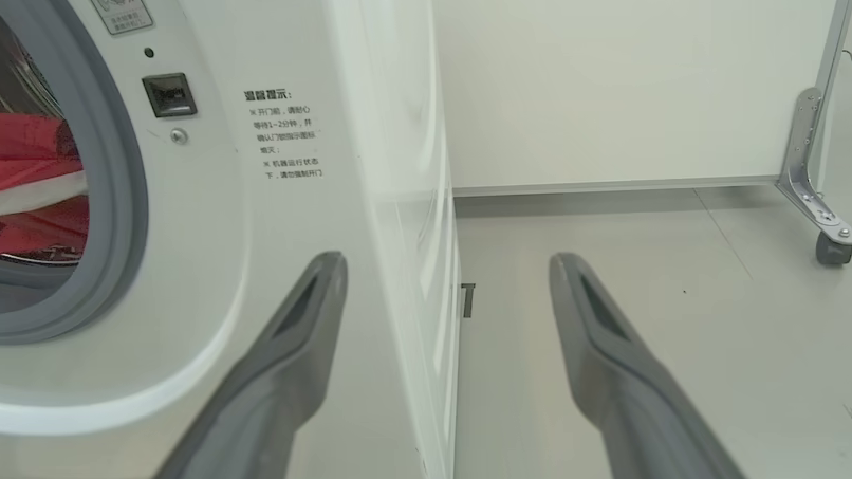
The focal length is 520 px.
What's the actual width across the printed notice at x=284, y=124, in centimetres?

Maybe 3.0 centimetres.

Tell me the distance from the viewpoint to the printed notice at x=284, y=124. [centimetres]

Its depth is about 23.1 centimetres.

